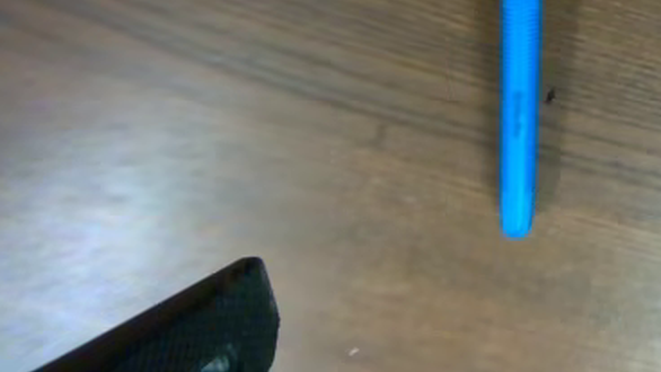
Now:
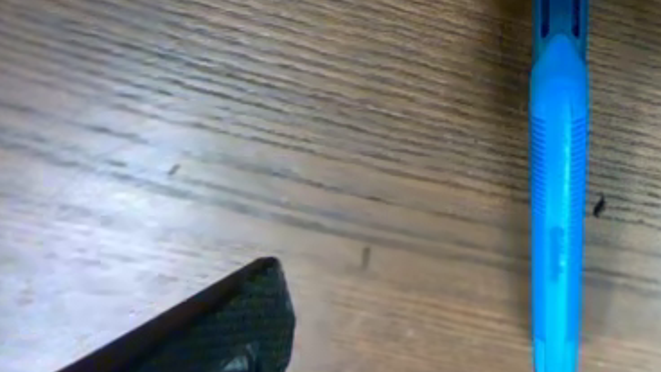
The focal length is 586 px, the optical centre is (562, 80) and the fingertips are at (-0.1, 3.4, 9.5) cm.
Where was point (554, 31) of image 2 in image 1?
out of view
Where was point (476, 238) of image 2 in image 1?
[462, 119]
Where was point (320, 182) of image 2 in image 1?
[351, 70]
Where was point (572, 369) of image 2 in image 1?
[528, 218]
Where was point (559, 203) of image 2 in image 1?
[520, 74]
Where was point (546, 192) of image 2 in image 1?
[511, 65]
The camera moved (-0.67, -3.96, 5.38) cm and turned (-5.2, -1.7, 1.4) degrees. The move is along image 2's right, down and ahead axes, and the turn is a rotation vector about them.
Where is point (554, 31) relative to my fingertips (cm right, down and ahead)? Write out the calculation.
Match in image 1: out of view, so can't triangulate
Depth ≈ 9.6 cm
Right of the camera = (x - centre x) · depth / focal length = (554 - 562) · 9.6 / 586 = -0.1 cm
Down from the camera = (y - centre y) · depth / focal length = (31 - 80) · 9.6 / 586 = -0.8 cm
Offset = (right, down, depth) - fingertips = (-0.1, -0.8, 9.6) - (-0.1, 3.4, 9.5) = (0.0, -4.2, 0.1) cm
Would closing now pinch that exact spot? no
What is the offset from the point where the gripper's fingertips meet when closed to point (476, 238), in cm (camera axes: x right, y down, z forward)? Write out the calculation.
Match in image 1: (462, 119)
Lens distortion: small
Without the rotation = (462, 119) rotated by (5.2, 1.7, -1.4) degrees = (480, 68)
Parallax in y = 68 - 238 = -170 px
Pixels from centre = 68 - 80 = -12 px
Depth = (focal length · move down - pixels from centre · move ahead) / parallax = (586 · (-3.96) - (-12) · 5.38) / (-170) = (-2320.56 - (-64.56)) / (-170) = -2256 / (-170) = 13.3 cm
Right of the camera = (x - centre x) · depth / focal length = (476 - 562) · 13.3 / 586 = -2.0 cm
Down from the camera = (y - centre y) · depth / focal length = (238 - 80) · 13.3 / 586 = 3.6 cm
Offset = (right, down, depth) - fingertips = (-2.0, 3.6, 13.3) - (-0.1, 3.4, 9.5) = (-1.9, 0.2, 3.8) cm
Would closing now pinch that exact spot? no
